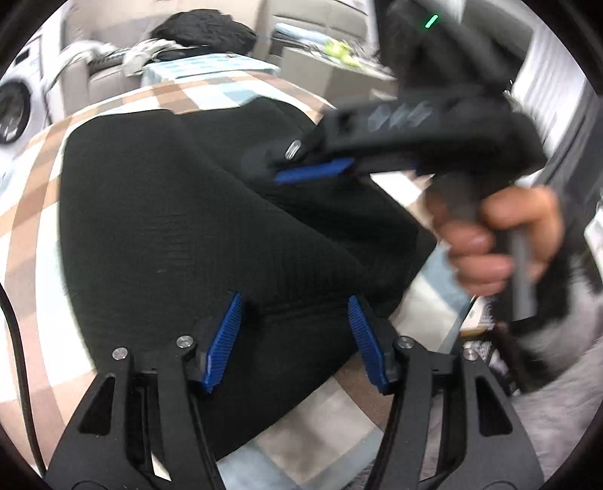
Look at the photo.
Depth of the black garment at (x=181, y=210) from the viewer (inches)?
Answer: Estimated at 6.3 inches.
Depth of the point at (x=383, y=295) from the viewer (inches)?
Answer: Estimated at 6.1 inches.
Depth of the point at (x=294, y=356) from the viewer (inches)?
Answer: Estimated at 4.8 inches.
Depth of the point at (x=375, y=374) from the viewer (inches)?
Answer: Estimated at 2.6 inches.
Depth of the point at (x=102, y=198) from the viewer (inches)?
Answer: Estimated at 5.8 inches.
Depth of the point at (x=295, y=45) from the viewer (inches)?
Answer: Estimated at 83.9 inches.
